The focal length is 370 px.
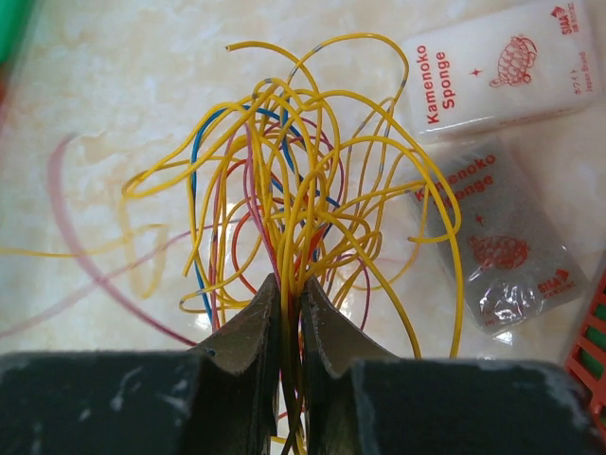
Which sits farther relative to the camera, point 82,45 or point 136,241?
point 82,45

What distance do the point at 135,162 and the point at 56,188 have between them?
0.301 feet

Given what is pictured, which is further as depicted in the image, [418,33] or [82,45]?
[82,45]

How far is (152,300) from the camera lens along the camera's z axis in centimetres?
32.2

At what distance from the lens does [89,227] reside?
1.122 feet

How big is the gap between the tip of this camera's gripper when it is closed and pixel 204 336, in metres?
0.190

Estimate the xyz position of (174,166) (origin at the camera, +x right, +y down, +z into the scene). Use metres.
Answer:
(-0.112, -0.056, 0.322)

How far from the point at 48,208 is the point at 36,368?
15.44 inches

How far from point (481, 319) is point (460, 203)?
74 millimetres

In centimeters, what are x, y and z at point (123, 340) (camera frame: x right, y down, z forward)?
(-16.0, 9.8, 32.8)

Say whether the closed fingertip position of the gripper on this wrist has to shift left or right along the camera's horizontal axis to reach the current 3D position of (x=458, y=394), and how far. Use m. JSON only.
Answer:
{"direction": "right", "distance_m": 0.017}

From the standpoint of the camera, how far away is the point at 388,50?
0.281 metres

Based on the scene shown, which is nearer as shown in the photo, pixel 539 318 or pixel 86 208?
pixel 539 318

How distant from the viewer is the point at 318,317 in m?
0.097

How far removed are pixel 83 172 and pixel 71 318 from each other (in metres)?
0.138

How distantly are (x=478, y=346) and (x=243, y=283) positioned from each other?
178mm

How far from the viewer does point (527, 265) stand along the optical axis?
0.226 m

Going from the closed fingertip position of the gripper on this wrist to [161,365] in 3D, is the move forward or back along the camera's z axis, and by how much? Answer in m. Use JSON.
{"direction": "back", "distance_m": 0.116}

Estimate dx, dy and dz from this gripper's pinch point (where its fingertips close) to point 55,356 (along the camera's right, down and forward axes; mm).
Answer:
(-19, -9, -115)

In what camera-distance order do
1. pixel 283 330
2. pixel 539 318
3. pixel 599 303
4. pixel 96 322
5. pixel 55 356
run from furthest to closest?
pixel 96 322, pixel 539 318, pixel 599 303, pixel 283 330, pixel 55 356

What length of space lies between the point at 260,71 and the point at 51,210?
0.241 meters

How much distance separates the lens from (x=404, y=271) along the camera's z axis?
0.271m

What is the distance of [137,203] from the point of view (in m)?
0.330

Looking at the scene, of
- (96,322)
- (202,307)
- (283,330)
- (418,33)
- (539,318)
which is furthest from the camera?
(96,322)

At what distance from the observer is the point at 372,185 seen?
11.00 inches

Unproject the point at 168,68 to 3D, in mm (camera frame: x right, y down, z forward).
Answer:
(-120, -144, 329)

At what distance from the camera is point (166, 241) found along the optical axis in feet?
1.054
